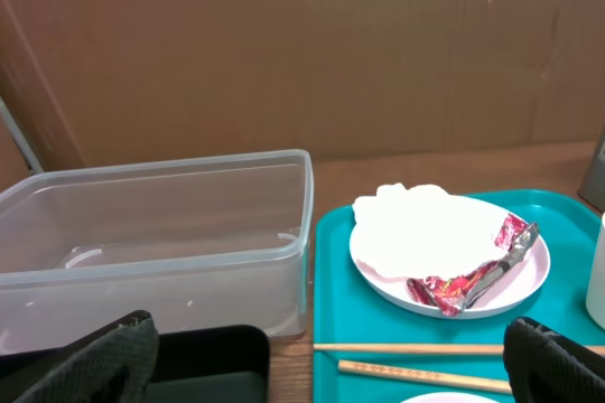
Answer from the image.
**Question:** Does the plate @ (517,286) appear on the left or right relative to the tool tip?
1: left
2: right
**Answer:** 2

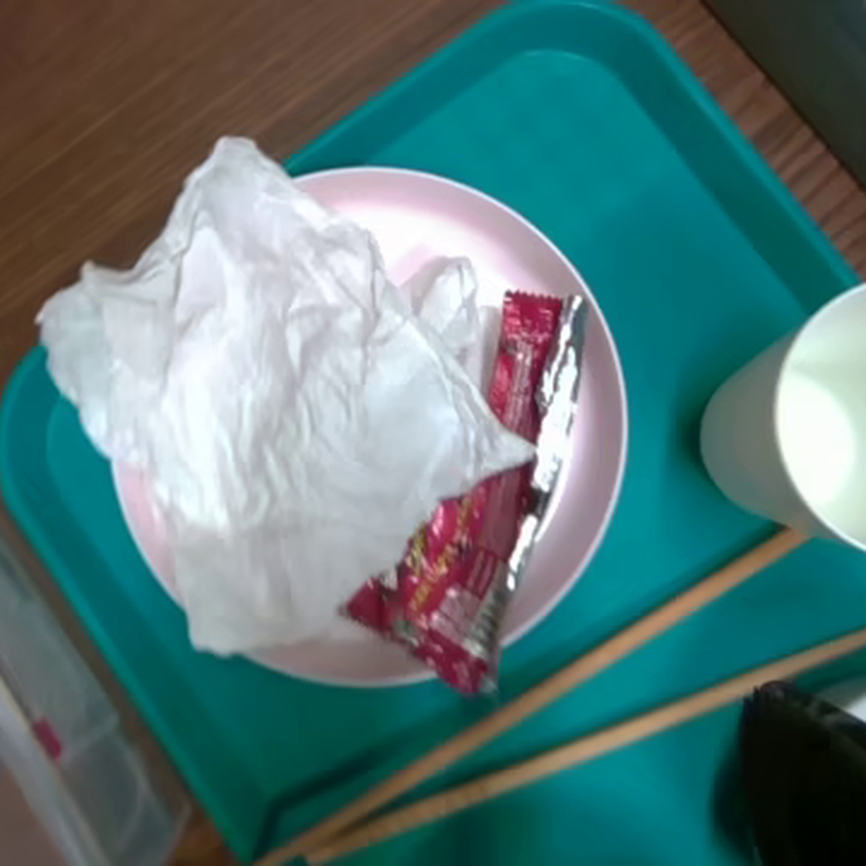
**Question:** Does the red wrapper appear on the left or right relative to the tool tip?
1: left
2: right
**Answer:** 2

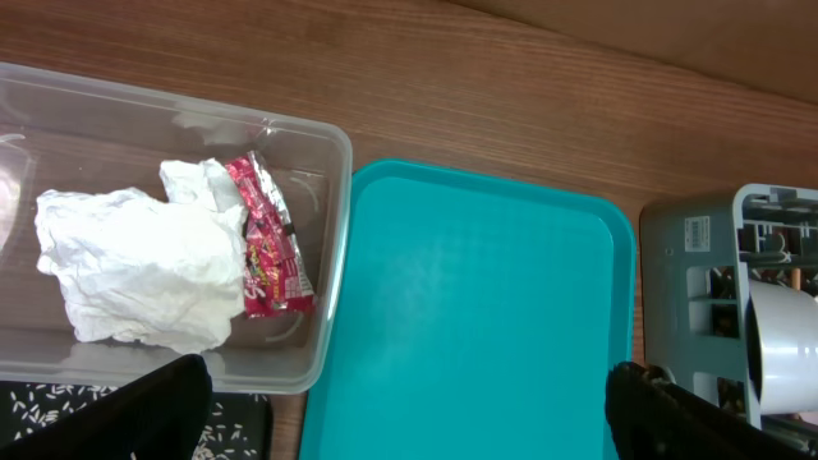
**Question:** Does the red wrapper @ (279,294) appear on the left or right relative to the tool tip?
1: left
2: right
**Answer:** 1

